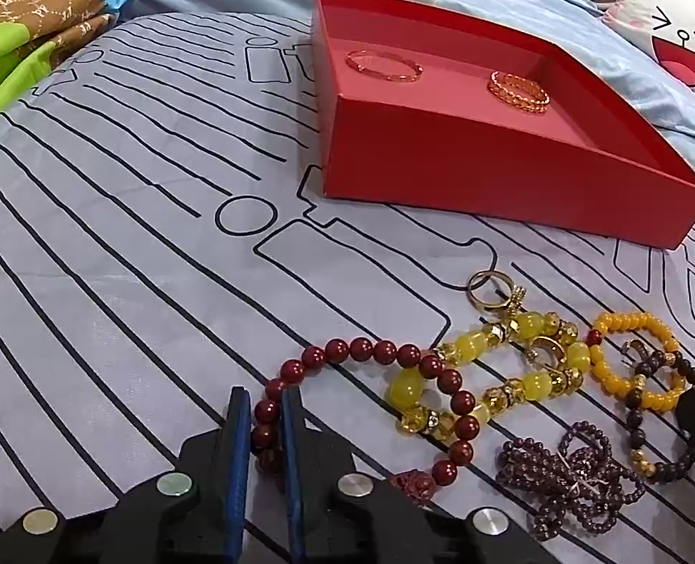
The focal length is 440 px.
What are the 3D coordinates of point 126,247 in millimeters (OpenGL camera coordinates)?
(-84, 14, -153)

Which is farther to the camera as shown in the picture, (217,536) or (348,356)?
(348,356)

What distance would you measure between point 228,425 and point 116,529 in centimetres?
4.3

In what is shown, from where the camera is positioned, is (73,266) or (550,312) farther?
(550,312)

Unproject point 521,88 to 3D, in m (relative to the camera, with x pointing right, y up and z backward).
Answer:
(0.168, 0.175, -0.355)

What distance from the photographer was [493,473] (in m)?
0.127

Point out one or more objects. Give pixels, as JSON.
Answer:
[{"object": "yellow-green bracelet", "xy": [485, 386]}, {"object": "dark red bead bracelet", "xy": [364, 352]}, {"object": "purple bead strand", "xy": [571, 479]}]

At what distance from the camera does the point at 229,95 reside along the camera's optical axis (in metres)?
0.247

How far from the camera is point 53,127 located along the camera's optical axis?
0.197 m

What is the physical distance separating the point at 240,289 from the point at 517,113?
27.5 cm

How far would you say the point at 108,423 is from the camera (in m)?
0.109

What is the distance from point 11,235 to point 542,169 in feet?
0.773

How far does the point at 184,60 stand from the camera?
278mm

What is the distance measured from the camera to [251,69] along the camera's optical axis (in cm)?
27.8

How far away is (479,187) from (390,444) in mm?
121

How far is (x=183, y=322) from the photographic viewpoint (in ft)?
0.452

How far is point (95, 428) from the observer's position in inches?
4.22

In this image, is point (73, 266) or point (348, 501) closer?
point (348, 501)
